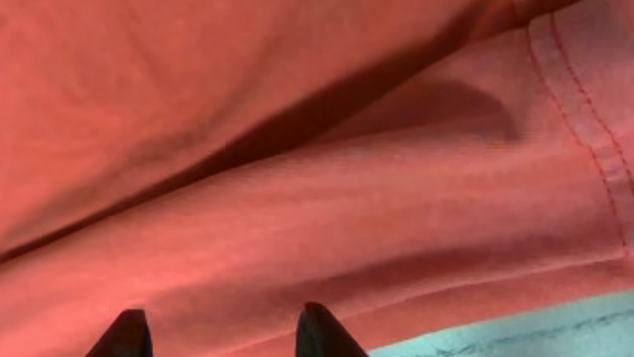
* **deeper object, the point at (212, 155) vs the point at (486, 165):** The point at (212, 155).
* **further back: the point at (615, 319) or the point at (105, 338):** The point at (615, 319).
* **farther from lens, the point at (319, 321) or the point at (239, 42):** The point at (239, 42).
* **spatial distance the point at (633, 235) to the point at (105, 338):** 0.15 m.
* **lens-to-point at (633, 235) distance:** 0.18 m.
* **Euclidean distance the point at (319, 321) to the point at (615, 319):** 0.15 m.
